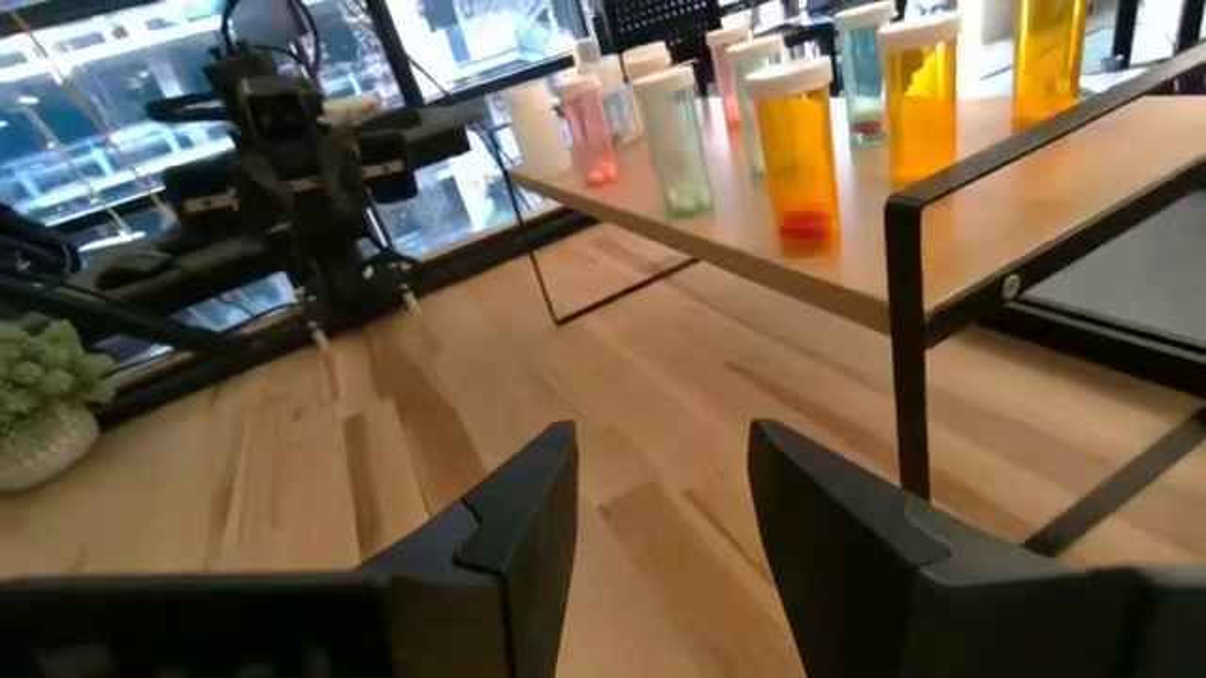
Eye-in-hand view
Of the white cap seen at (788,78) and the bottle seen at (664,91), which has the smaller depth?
Of the white cap seen at (788,78) and the bottle seen at (664,91), the camera is closer to the white cap.

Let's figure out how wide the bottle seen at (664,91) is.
The breadth of the bottle seen at (664,91) is about 2.3 cm.

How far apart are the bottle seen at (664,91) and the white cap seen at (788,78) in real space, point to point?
The 3D distance between the bottle seen at (664,91) and the white cap seen at (788,78) comes to 8.1 cm.

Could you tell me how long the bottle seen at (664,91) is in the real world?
Physically, the bottle seen at (664,91) is about 6.3 cm in length.

